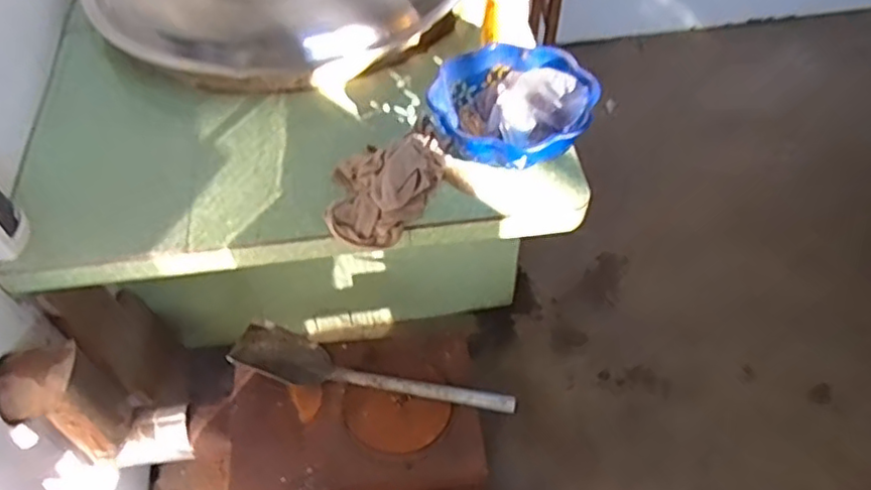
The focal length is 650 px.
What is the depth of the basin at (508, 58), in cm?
102.6
